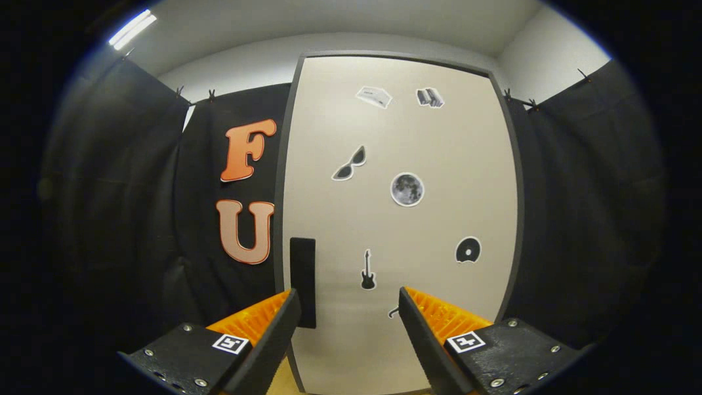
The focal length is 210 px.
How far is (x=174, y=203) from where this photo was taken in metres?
0.907

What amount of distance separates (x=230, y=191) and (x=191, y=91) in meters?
1.196

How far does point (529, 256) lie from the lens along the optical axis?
736 millimetres

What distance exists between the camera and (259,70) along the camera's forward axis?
119.3 cm

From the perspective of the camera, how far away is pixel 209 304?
82.2cm

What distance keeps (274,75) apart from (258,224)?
1142 mm

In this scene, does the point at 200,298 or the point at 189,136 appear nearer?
the point at 200,298

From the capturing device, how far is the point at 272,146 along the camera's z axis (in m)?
0.945

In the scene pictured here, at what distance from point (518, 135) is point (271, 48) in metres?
1.869

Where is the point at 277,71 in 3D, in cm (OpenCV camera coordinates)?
(-50.7, -101.2, 119.1)

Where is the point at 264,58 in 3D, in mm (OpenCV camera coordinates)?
(-664, -1225, 1216)

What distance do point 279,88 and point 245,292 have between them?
1.254 m

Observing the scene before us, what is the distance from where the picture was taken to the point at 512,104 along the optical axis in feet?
2.892

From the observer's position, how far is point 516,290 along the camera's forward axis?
73.4 centimetres

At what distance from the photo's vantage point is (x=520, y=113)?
0.846 m

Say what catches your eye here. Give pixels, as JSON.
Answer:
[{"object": "tall pale shoe cabinet door", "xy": [399, 219]}, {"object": "black upright handle", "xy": [302, 283]}]
